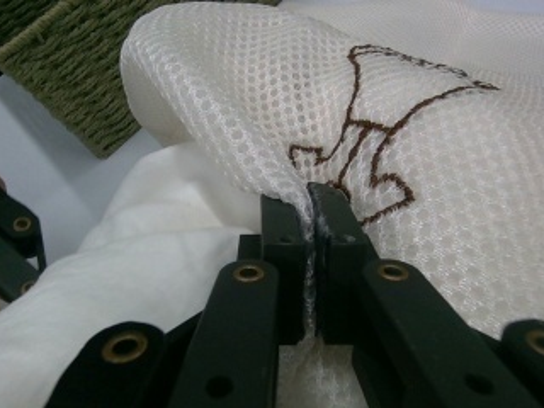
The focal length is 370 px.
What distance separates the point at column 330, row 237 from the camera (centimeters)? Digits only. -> 7.9
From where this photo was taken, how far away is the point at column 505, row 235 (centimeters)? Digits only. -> 11.3
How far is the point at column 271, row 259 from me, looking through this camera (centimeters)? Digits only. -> 7.9
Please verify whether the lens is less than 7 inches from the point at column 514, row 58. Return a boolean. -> False
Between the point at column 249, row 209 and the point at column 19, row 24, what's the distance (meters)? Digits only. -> 0.527
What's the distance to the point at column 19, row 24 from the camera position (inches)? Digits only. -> 18.4
